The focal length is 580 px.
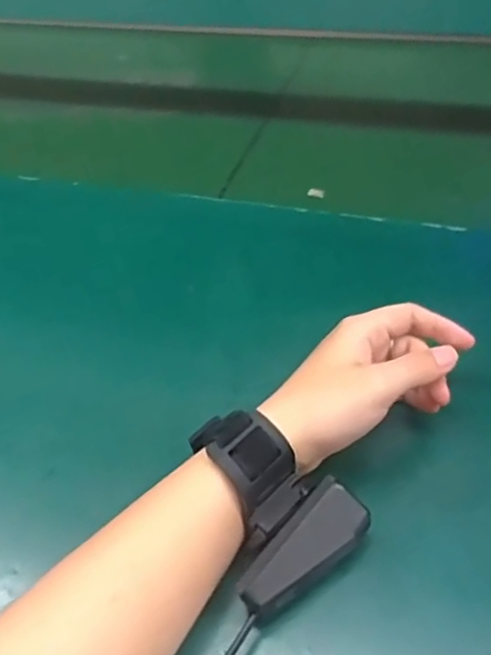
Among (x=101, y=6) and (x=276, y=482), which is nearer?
(x=276, y=482)

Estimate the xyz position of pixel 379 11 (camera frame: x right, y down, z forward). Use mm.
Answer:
(277, -651, 1110)

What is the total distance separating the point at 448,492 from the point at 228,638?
13.8cm

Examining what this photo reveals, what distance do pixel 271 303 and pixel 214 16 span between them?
1019 mm

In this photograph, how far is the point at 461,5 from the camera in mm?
1123

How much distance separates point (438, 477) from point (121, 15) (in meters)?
1.508

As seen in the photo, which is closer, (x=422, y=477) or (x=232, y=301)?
(x=422, y=477)

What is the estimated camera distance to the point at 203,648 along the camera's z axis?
306 mm

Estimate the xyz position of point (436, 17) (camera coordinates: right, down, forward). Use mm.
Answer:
(403, -648, 1126)

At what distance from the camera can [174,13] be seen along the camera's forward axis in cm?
141.0

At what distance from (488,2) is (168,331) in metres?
0.974

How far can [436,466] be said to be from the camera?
35.2 centimetres

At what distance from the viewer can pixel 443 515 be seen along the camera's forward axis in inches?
13.11

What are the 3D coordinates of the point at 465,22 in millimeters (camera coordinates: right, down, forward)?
(473, -651, 1147)

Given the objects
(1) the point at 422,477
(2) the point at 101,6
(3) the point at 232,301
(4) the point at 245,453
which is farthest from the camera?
(2) the point at 101,6

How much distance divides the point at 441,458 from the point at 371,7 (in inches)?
41.76

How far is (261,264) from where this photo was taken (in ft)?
1.987

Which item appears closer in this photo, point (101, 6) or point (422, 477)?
point (422, 477)

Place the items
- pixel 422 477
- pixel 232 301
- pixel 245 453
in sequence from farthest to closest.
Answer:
pixel 232 301 > pixel 422 477 > pixel 245 453

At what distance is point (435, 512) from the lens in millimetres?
334

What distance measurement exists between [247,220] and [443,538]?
331 mm

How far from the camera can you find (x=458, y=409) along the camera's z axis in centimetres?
37.4

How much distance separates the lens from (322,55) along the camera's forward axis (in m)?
1.068
